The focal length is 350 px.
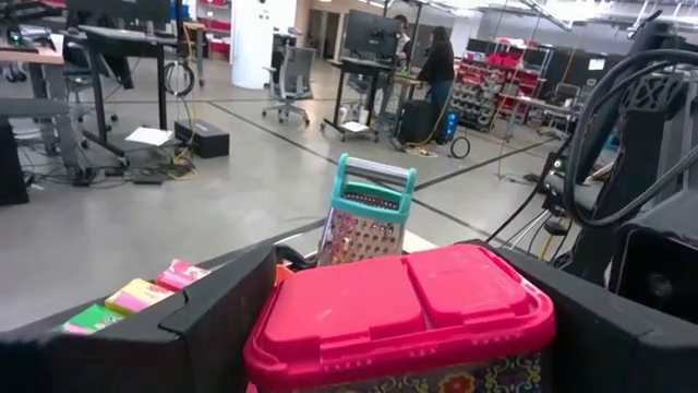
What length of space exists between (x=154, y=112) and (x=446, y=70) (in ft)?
12.000

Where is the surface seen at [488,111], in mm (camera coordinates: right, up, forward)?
(2286, 1479, 5926)

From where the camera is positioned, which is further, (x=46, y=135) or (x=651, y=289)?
(x=46, y=135)

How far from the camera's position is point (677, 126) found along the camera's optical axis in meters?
0.282

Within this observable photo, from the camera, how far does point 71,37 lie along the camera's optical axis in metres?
2.670

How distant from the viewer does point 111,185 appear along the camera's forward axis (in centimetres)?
257.8

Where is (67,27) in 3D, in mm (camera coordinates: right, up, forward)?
(-2167, 1306, 2658)

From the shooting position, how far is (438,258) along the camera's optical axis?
0.299 feet

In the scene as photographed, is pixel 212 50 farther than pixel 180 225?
Yes

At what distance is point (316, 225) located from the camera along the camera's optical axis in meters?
2.604

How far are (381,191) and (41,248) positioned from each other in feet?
7.106

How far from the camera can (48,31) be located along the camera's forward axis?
273.4cm

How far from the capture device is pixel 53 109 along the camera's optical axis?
2.470m

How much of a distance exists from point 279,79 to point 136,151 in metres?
2.412

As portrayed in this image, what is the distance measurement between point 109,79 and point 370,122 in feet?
10.067

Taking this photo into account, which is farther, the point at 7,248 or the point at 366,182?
the point at 7,248

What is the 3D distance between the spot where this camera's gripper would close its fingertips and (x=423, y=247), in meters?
0.695

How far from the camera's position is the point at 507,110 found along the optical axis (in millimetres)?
6208

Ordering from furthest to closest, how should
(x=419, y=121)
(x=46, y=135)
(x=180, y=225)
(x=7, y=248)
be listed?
(x=419, y=121)
(x=46, y=135)
(x=180, y=225)
(x=7, y=248)

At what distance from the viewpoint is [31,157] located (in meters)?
2.590

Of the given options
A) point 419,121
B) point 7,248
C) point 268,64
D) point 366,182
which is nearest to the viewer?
point 366,182

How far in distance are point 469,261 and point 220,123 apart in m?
4.703

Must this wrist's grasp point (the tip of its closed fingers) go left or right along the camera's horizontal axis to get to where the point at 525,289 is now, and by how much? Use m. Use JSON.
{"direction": "right", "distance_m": 0.027}

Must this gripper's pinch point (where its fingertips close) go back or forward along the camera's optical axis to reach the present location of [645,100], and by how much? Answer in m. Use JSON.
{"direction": "forward", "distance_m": 0.247}

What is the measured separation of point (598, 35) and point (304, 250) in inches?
233.92

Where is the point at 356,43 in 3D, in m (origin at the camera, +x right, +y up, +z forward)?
(0.047, 1.861, 4.188)

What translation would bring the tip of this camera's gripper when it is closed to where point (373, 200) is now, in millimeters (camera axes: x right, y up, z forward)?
(21, 18, 399)
